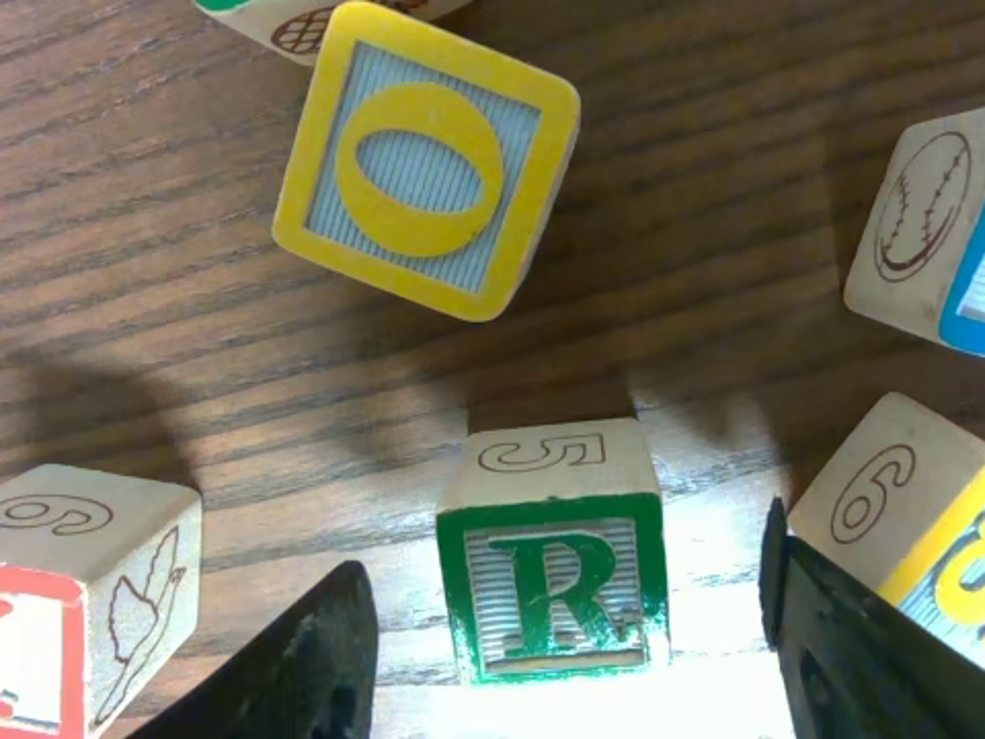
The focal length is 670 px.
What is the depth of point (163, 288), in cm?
11.1
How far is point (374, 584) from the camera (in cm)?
12.3
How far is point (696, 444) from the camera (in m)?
0.12
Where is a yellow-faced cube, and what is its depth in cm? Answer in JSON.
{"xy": [440, 124], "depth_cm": 7.5}
